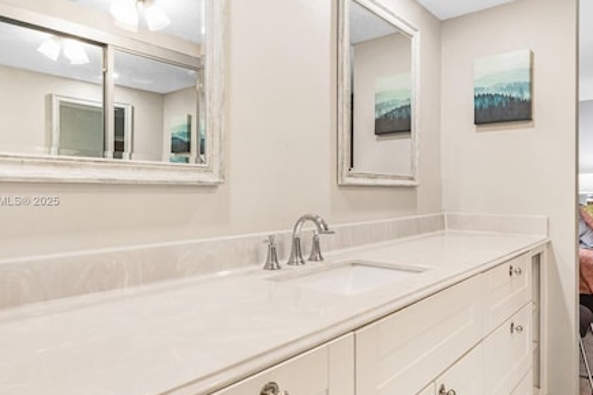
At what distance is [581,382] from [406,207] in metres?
1.54

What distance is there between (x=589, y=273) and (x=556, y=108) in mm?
1783

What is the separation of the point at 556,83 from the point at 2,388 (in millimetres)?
2391

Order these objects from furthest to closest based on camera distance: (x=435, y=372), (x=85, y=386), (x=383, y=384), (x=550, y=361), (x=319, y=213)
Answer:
(x=550, y=361), (x=319, y=213), (x=435, y=372), (x=383, y=384), (x=85, y=386)

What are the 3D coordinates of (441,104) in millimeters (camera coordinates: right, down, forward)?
(845, -542, 2427)

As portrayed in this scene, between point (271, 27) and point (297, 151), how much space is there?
42 cm

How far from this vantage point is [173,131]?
1169mm

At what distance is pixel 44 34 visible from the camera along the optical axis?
0.95 m

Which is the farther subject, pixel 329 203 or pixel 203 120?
pixel 329 203

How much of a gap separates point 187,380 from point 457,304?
862mm

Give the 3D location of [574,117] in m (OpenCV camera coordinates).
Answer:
(1.37, -0.39, 2.01)

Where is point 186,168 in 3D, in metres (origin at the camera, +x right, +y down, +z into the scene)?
(-0.30, -0.08, 1.17)

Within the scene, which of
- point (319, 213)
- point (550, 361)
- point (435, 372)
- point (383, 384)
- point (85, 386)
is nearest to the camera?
point (85, 386)

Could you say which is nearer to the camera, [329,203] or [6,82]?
[6,82]

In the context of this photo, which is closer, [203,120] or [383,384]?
[383,384]

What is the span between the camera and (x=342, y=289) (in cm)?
142

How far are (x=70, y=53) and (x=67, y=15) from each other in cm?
8

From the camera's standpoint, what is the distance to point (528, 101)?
2.12m

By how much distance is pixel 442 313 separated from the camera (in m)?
1.09

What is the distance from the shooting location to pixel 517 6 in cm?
217

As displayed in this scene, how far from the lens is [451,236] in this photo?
85.1 inches

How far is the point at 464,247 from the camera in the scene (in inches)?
68.5

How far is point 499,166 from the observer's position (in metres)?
2.24
